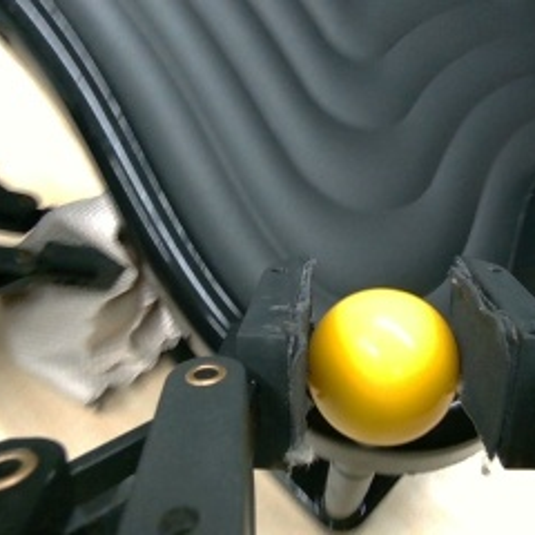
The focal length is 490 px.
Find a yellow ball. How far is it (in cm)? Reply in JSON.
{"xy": [382, 362], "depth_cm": 8.8}
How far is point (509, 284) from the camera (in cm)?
9.0
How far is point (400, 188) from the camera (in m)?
0.17
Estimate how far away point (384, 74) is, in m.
0.19
